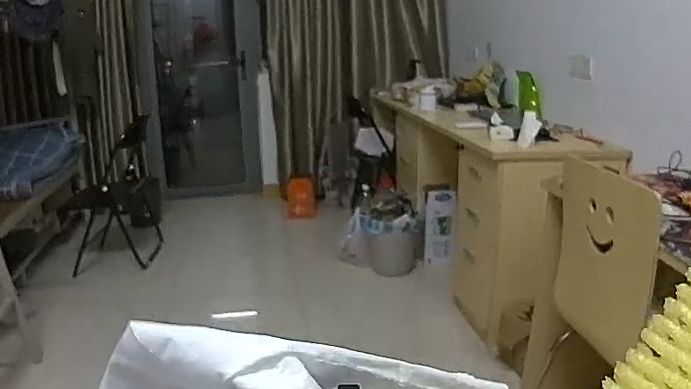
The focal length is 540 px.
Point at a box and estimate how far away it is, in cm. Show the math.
Position in the image: (437, 241)
Opposite edges: (440, 188), (440, 264)
Apparent size = 264 - 188 = 76 px
True size: about 36.8 cm
Depth = focal length * true size / apparent size = 540 * 36.8 / 76 = 261.5 cm
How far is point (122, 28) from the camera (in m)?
3.17
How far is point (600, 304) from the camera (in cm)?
111.0
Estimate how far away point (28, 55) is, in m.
3.11
